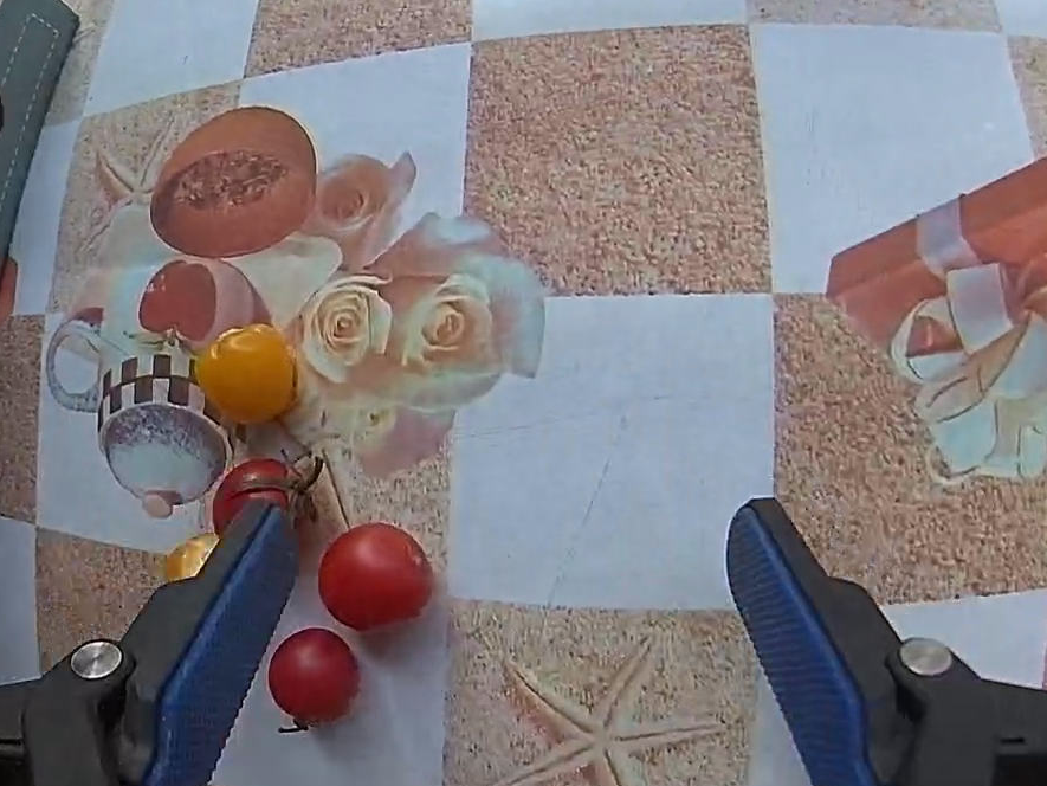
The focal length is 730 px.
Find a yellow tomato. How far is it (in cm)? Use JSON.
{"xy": [246, 372], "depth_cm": 14.9}
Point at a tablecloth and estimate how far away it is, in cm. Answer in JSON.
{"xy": [622, 156], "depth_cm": 15.4}
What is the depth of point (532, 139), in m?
0.16
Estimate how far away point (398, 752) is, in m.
0.14
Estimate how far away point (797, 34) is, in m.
0.15
